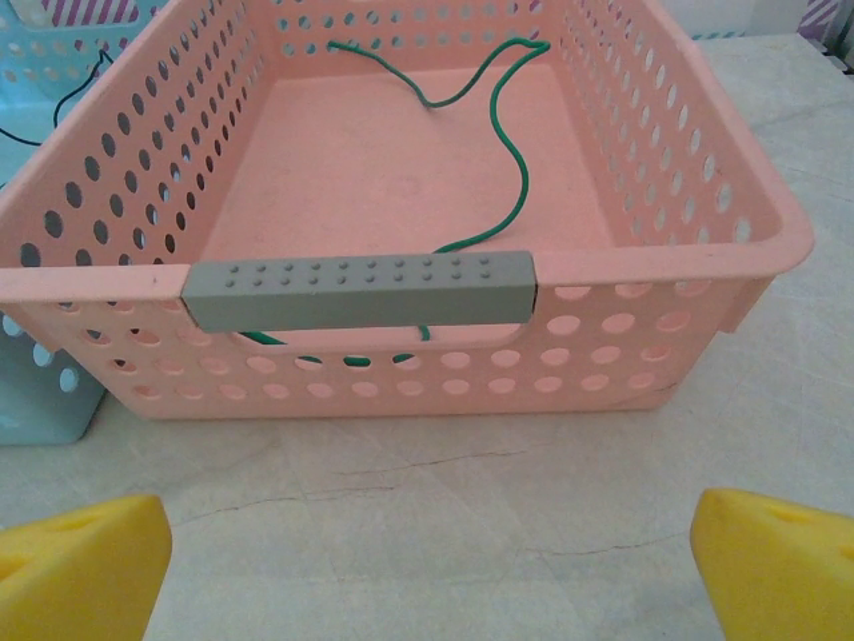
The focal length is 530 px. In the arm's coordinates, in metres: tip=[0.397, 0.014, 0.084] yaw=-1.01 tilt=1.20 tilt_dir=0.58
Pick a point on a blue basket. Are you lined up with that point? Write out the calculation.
Blue basket: at (48, 397)
Going straight down, the gripper lands at: (443, 621)
Gap right in the image ≈ -0.128 m
Gap up in the image ≈ 0.061 m
Image right, in the arm's axes = (cos(yaw), sin(yaw)) = (cos(-1.01), sin(-1.01)) = (0.532, -0.847)
Image up, in the arm's axes = (-sin(yaw), cos(yaw)) = (0.847, 0.532)
Move = gap right · image right + gap up · image up = -0.128 · (0.532, -0.847) + 0.061 · (0.847, 0.532) = (-0.016, 0.141) m
Target = tip + move = (0.397, 0.014) + (-0.016, 0.141) = (0.381, 0.155) m
Distance to move = √((-0.016)² + 0.141²) = 0.142 m
Lined up (within 0.02 m)? 0.142 ≥ 0.02, so no
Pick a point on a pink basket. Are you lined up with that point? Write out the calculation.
Pink basket: at (232, 140)
Going straight down, the gripper lands at: (443, 621)
Gap right in the image ≈ -0.111 m
Gap up in the image ≈ 0.234 m
Image right, in the arm's axes = (cos(yaw), sin(yaw)) = (cos(-1.01), sin(-1.01)) = (0.532, -0.847)
Image up, in the arm's axes = (-sin(yaw), cos(yaw)) = (0.847, 0.532)
Move = gap right · image right + gap up · image up = -0.111 · (0.532, -0.847) + 0.234 · (0.847, 0.532) = (0.139, 0.219) m
Target = tip + move = (0.397, 0.014) + (0.139, 0.219) = (0.536, 0.233) m
Distance to move = √(0.139² + 0.219²) = 0.259 m
Lined up (within 0.02 m)? 0.259 ≥ 0.02, so no
